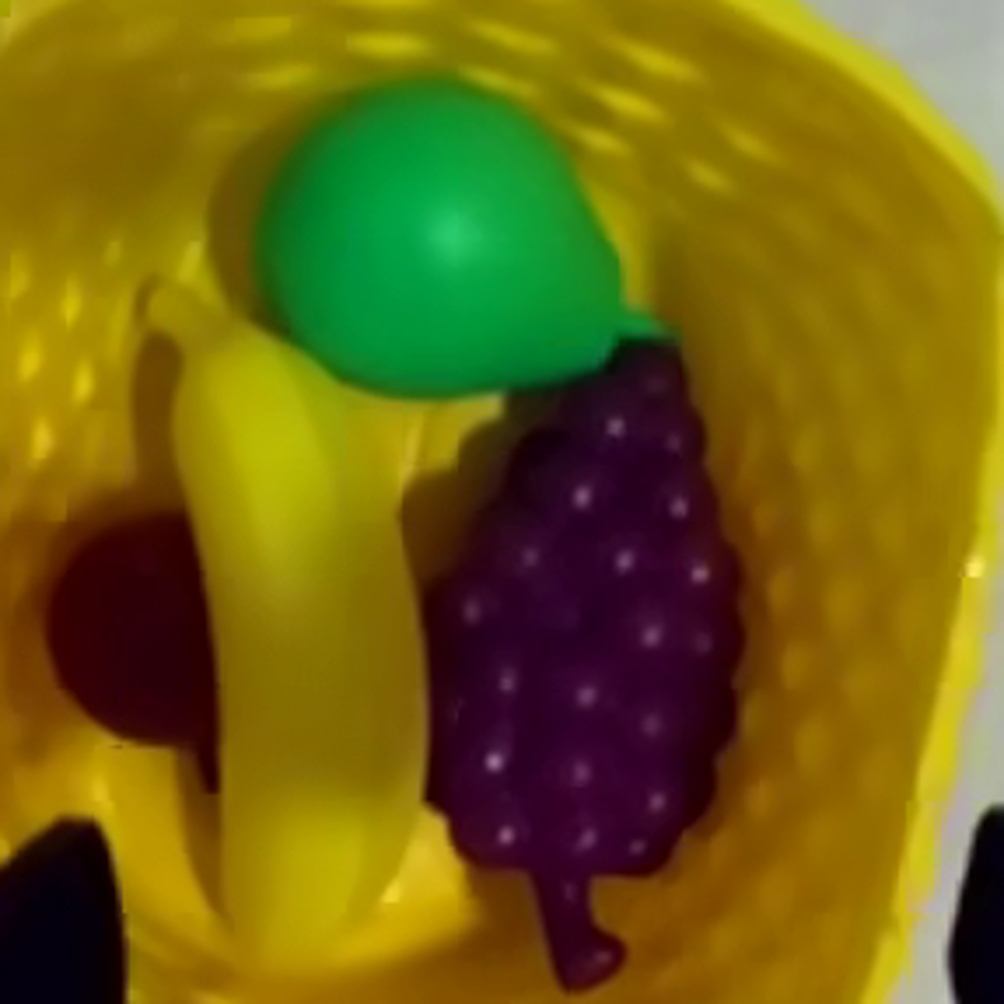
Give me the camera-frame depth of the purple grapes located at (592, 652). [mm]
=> approximately 271 mm
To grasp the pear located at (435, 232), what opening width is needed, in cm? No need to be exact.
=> approximately 7 cm
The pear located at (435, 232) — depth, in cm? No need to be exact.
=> approximately 26 cm
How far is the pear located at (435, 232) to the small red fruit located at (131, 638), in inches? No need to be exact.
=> approximately 4 in
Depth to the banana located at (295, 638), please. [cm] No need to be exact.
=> approximately 25 cm
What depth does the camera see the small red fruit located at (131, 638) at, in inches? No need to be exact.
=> approximately 11 in
